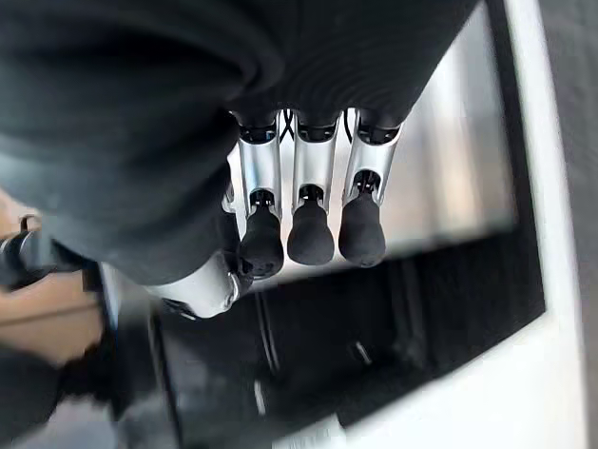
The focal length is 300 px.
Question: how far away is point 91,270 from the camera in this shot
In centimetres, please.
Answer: 11.5 centimetres

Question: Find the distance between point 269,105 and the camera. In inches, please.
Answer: 3.0 inches

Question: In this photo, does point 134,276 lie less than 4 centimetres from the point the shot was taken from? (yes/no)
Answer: no

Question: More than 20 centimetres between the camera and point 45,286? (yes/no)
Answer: no

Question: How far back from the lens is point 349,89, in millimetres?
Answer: 75 millimetres

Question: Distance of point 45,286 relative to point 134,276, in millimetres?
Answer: 69 millimetres

